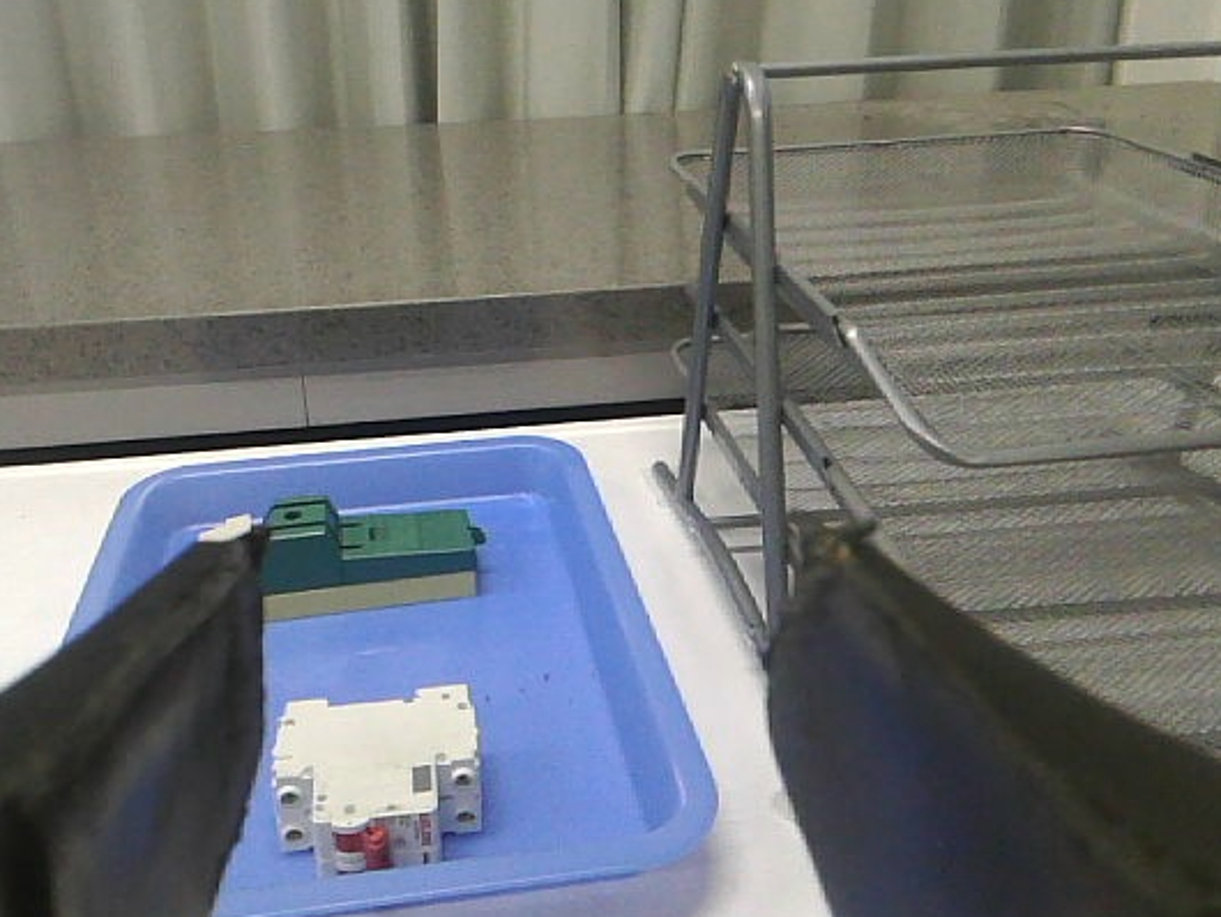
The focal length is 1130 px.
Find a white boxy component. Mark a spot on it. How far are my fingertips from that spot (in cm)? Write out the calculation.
Where the fingertips would meet: pixel (511, 670), depth: about 11.6 cm
White boxy component: pixel (374, 770), depth: about 42.0 cm
Ahead = object depth - fingertip depth = 42.0 - 11.6 = 30.4 cm
Right of the fingertips: about -5.1 cm
Down from the fingertips: about 12.3 cm
Total distance = sqrt(ahead^2 + right^2 + down^2) = sqrt(30.4^2 + (-5.1)^2 + 12.3^2) = 33.2 cm
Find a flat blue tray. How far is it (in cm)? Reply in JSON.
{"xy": [639, 648], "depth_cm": 49.2}
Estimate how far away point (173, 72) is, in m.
1.151
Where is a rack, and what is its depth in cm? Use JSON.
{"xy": [977, 302], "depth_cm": 53.1}
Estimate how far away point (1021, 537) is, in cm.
57.9
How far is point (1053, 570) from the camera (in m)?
0.554
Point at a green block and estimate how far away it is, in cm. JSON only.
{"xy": [362, 551], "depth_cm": 55.7}
